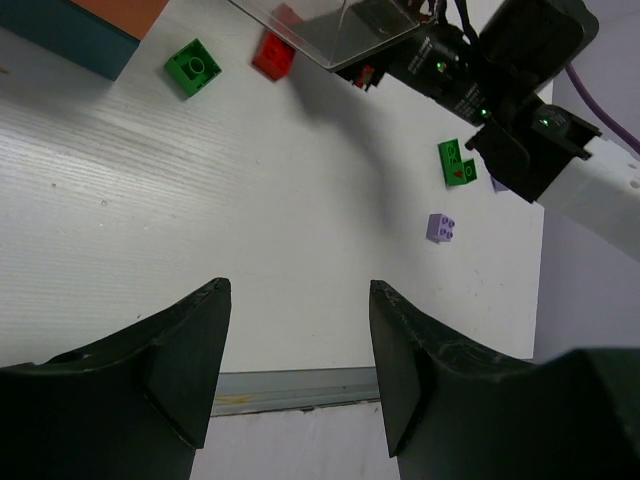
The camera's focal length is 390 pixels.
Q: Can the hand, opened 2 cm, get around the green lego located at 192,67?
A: No.
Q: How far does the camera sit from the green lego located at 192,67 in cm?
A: 32.9 cm.
